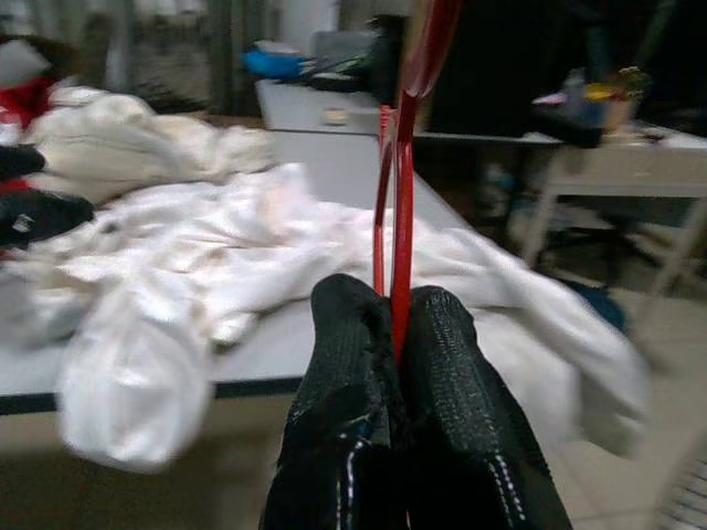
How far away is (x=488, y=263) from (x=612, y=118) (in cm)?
97.3

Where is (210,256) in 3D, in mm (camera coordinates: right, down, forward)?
(-112, -3, 348)

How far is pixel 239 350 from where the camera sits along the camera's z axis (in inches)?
12.60

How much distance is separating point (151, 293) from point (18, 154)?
0.123 meters

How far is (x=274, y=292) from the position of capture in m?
0.346

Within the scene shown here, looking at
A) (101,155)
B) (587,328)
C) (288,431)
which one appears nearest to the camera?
(288,431)

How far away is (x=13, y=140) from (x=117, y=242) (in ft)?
0.574

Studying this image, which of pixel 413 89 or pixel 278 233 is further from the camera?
pixel 278 233

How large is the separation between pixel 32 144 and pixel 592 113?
111.2 centimetres

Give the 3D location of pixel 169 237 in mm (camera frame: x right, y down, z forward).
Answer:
(-149, -19, 360)

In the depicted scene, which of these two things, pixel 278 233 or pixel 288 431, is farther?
pixel 278 233

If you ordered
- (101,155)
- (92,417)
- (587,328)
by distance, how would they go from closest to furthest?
(92,417)
(587,328)
(101,155)

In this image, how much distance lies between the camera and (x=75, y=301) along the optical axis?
1.032 ft

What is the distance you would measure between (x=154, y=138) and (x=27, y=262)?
0.536 feet

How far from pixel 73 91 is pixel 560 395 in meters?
0.586

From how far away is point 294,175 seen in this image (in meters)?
0.413

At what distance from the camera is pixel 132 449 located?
255mm

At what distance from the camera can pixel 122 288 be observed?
0.312 m

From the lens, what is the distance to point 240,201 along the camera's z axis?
0.391 meters

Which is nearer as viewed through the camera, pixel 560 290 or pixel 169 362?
pixel 169 362

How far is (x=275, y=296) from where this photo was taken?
348mm

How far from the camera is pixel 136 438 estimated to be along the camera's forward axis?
259mm

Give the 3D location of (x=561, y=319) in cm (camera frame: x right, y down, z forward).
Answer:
(15.2, 4.3, 32.6)
